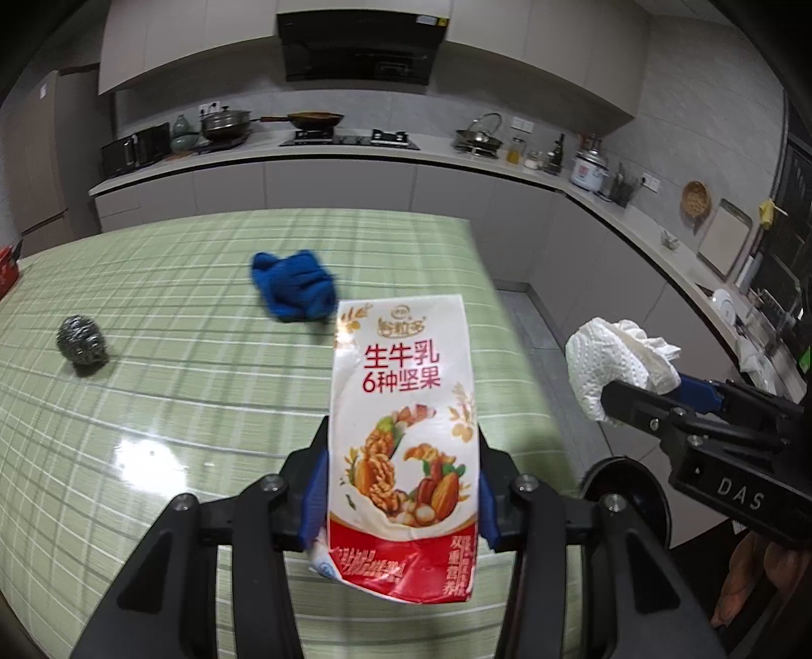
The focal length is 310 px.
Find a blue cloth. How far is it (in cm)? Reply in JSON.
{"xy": [294, 286], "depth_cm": 25.3}
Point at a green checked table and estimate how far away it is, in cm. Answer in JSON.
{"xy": [177, 365], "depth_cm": 21.4}
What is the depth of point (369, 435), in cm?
9.3
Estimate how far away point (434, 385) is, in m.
0.10
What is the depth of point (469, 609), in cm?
12.0
